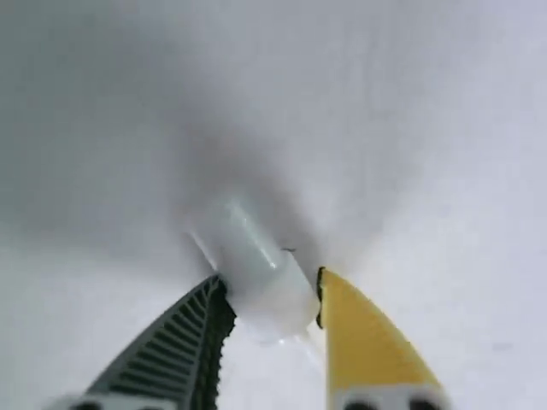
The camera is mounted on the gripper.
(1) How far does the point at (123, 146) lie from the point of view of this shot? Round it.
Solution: 4 inches.
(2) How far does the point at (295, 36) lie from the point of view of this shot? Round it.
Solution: 4 inches.
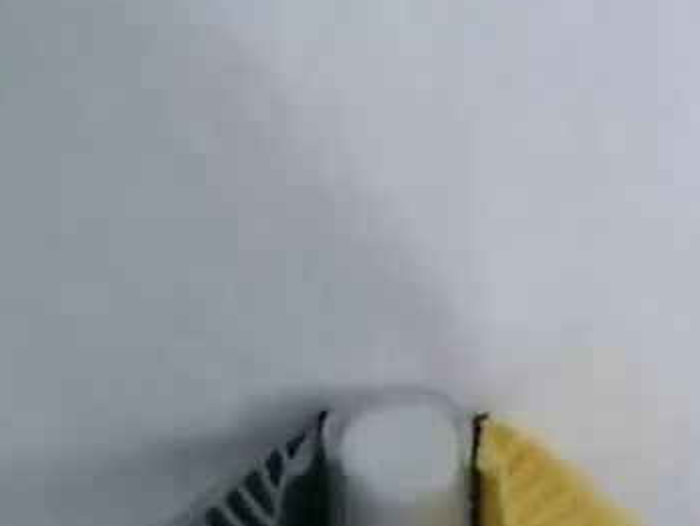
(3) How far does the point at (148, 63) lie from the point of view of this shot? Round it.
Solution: 4 inches.
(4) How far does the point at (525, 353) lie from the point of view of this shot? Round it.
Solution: 5 inches.
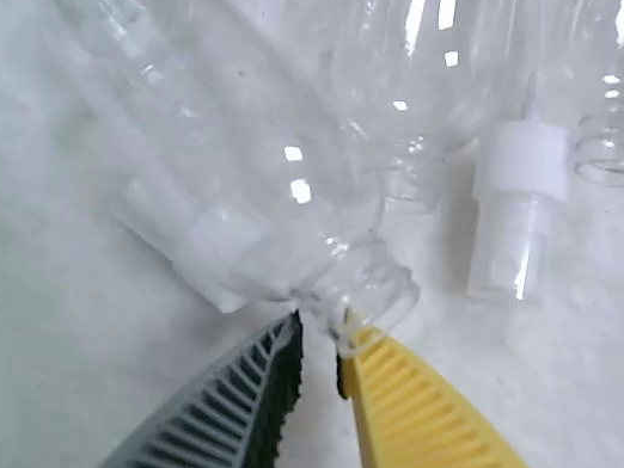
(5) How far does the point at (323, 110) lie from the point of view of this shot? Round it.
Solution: 6 inches.
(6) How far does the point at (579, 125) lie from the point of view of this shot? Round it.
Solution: 5 inches.
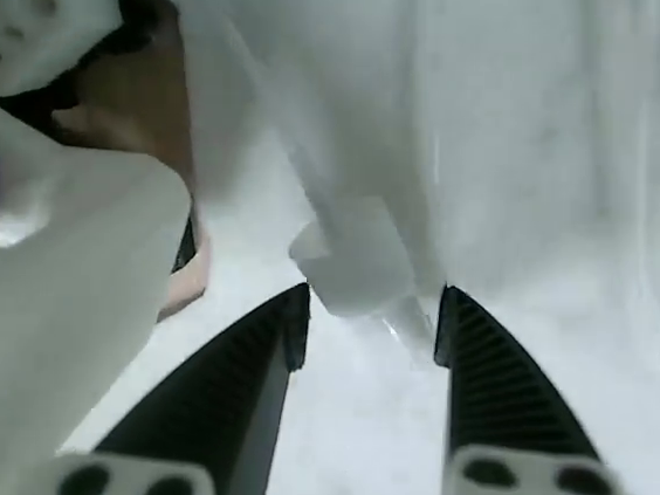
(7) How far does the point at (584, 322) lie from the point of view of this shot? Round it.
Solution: 5 inches.
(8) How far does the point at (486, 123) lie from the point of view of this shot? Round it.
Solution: 5 inches.
